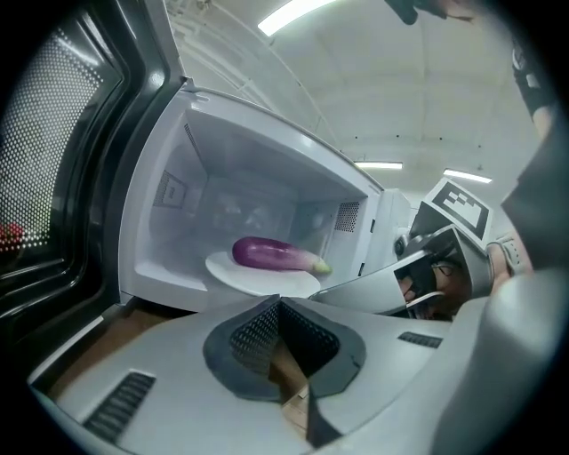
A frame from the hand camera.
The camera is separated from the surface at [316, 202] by 32.9 centimeters.
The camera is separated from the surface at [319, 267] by 21.7 centimeters.
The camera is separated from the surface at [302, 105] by 211.3 centimeters.
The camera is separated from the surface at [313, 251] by 29.3 centimeters.
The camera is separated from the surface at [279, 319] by 9.2 centimeters.
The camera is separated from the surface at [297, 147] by 14.4 centimeters.
